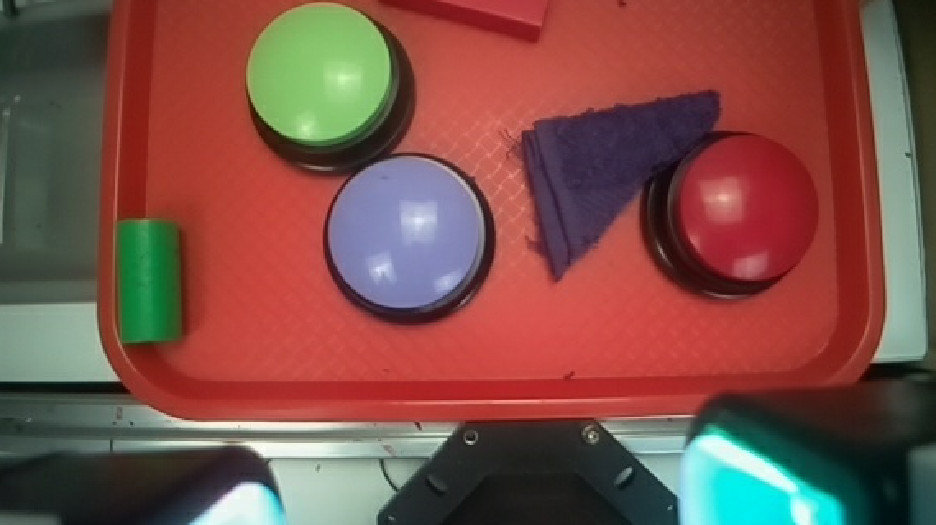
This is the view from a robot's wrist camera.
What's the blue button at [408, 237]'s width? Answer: I'd say 0.077 m.
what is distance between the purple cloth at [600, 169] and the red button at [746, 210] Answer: I get 0.073 m.
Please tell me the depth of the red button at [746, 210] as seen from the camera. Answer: 0.254 m from the camera.
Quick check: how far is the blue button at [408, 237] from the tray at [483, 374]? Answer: Around 0.084 m.
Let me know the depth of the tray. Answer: Depth: 0.285 m.
